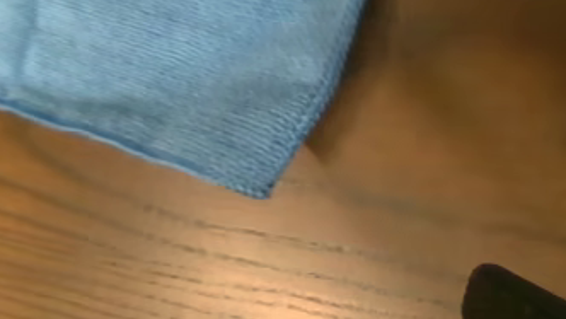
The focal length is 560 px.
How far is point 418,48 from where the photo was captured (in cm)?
19.3

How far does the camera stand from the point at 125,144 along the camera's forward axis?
0.203m

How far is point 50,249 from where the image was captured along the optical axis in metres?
0.246

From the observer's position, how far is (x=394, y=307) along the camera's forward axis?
0.202 m

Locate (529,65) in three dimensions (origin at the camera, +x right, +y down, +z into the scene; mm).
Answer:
(75, -30, 184)

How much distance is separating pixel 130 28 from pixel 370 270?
0.134 metres

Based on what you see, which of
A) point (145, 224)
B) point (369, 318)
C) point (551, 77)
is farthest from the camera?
point (145, 224)

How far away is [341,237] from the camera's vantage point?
0.206 m

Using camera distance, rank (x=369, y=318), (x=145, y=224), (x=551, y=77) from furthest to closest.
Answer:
1. (x=145, y=224)
2. (x=369, y=318)
3. (x=551, y=77)

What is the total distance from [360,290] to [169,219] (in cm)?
7.9

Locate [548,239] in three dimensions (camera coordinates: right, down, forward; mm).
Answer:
(79, 24, 186)

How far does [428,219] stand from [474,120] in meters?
0.036

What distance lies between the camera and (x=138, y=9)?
222mm

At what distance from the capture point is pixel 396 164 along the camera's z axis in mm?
198

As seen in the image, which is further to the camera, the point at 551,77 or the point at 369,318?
the point at 369,318

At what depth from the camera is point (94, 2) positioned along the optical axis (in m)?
0.228

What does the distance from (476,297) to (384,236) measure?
101 mm

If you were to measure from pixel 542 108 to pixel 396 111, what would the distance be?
0.043m

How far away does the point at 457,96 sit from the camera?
0.624 feet

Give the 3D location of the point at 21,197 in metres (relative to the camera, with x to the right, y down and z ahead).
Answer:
(-0.124, 0.018, 0.249)

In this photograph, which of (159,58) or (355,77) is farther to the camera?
(159,58)

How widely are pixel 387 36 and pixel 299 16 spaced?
32 millimetres
